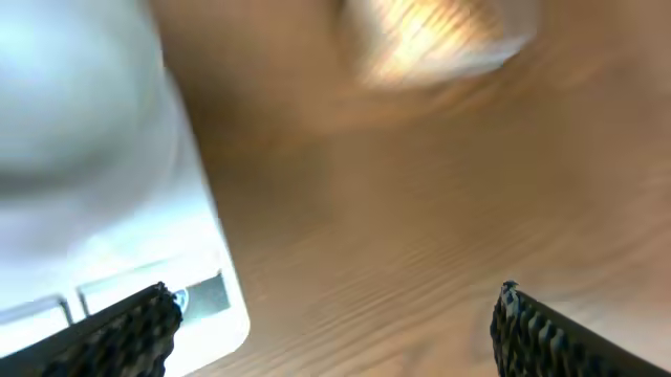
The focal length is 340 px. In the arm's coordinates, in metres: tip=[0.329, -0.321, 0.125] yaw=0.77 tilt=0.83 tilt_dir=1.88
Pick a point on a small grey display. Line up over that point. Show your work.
Small grey display: pixel (199, 298)
Where the gripper would land: (246, 293)
Gap right in the image: about -0.025 m
Gap up in the image: about -0.003 m
Image right, in the arm's axes = (cos(yaw), sin(yaw)) = (cos(0.77), sin(0.77)) = (0.718, 0.696)
Image up, in the arm's axes = (-sin(yaw), cos(yaw)) = (-0.696, 0.718)
Move = gap right * image right + gap up * image up = -0.025 * (0.718, 0.696) + (-0.003) * (-0.696, 0.718) = (-0.016, -0.020) m
Target = tip + move = (0.329, -0.321) + (-0.016, -0.020) = (0.313, -0.341) m
Length of the move = sqrt((-0.016)^2 + (-0.020)^2) = 0.026 m
Lined up before the move (within 0.02 m)? 0.026 >= 0.02, so no
